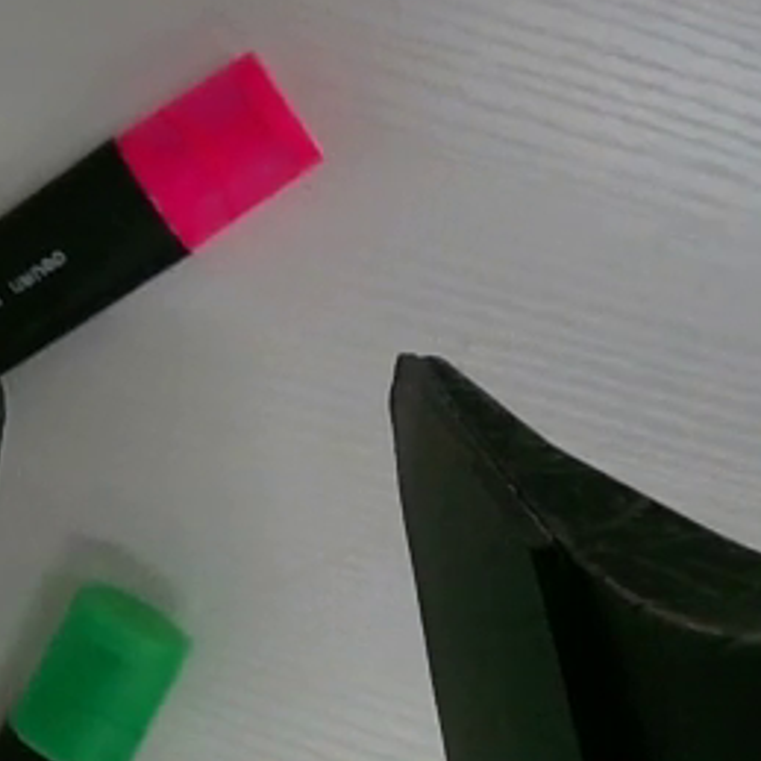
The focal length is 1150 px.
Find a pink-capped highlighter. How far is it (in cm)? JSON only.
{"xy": [142, 204], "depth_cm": 22.0}
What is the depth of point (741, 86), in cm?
23.2
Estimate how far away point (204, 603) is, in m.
0.242
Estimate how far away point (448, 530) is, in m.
0.113
